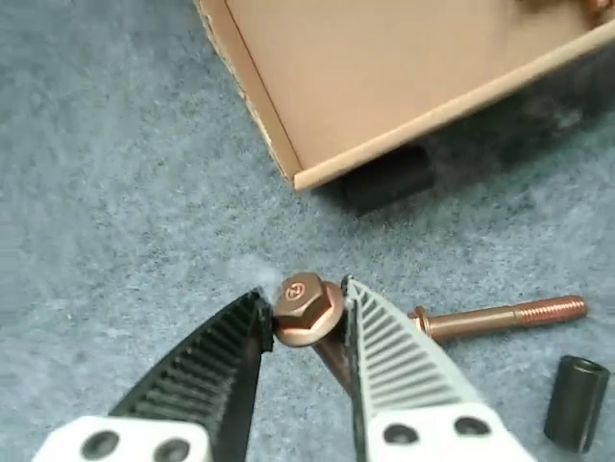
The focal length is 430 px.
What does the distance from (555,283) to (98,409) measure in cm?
22.1

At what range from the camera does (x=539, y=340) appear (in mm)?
187

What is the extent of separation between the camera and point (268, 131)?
0.472 ft

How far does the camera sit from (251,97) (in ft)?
0.467

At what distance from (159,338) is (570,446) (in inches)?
7.24

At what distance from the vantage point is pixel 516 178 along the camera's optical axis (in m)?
0.181

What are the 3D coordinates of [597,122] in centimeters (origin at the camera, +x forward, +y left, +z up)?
(17.5, -11.7, 4.4)

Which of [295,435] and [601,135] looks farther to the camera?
[295,435]

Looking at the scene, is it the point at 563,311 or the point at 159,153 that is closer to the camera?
the point at 563,311

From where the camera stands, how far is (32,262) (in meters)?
0.212

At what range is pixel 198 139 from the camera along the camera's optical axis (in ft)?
0.641

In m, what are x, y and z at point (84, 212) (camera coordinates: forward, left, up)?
(0.206, 0.106, 0.009)

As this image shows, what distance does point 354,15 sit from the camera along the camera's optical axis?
180 mm

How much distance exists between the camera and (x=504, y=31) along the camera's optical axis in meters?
0.173

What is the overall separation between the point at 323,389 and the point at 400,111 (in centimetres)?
12.8

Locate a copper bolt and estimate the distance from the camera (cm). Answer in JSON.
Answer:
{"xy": [307, 310], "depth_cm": 11.5}

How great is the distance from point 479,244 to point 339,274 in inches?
2.40

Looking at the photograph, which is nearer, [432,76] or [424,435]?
[424,435]
